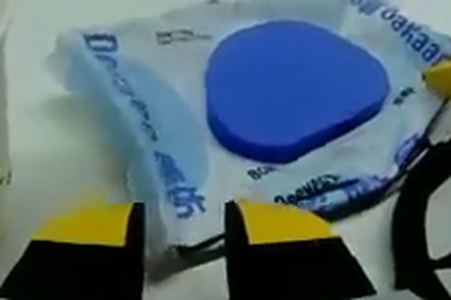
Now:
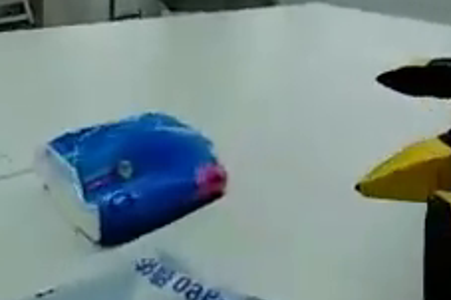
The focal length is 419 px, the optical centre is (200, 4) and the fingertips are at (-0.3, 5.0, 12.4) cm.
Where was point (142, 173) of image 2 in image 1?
out of view
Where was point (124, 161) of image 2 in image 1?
out of view
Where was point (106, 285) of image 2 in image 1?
[321, 2]
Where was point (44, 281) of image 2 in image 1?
out of view
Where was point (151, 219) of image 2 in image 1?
out of view
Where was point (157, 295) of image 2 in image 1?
[366, 20]
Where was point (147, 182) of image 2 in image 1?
out of view
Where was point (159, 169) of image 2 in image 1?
out of view
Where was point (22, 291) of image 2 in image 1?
out of view
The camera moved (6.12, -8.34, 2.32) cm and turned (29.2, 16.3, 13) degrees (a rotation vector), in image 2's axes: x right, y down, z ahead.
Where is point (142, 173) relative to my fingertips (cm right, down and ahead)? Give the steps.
In image 1: out of view, so can't triangulate
Depth by eye ~ 32.8 cm
Right of the camera ~ -4.9 cm
Down from the camera ~ 14.2 cm
Offset = (right, down, depth) - fingertips = (-4.9, 14.2, 32.8) - (-0.3, 5.0, 12.4) = (-4.6, 9.2, 20.4) cm
Is that point where the fingertips would close? no
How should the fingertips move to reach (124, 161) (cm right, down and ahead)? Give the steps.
In image 1: out of view, so can't triangulate
Depth by eye ~ 33.1 cm
Right of the camera ~ -6.4 cm
Down from the camera ~ 13.3 cm
Offset = (right, down, depth) - fingertips = (-6.4, 13.3, 33.1) - (-0.3, 5.0, 12.4) = (-6.1, 8.3, 20.7) cm
Is that point where the fingertips would close? no
